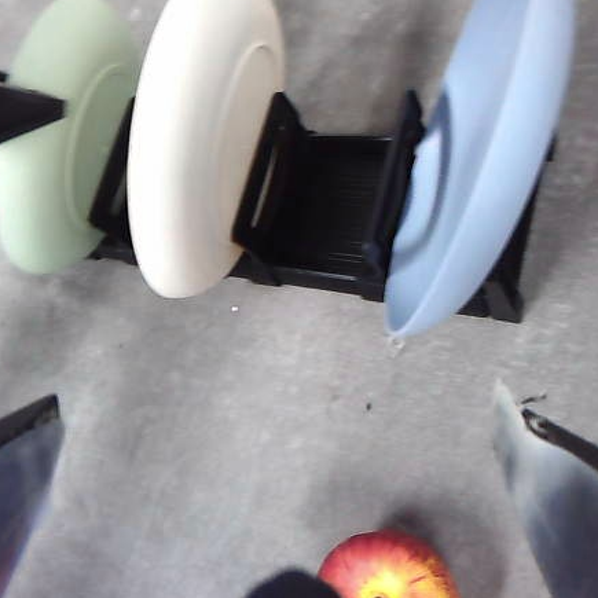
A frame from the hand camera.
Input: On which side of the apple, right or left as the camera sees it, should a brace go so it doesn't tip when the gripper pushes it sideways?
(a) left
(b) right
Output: b
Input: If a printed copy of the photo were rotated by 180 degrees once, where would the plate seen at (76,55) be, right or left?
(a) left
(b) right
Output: b
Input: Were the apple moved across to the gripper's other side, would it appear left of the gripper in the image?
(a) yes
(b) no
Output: a
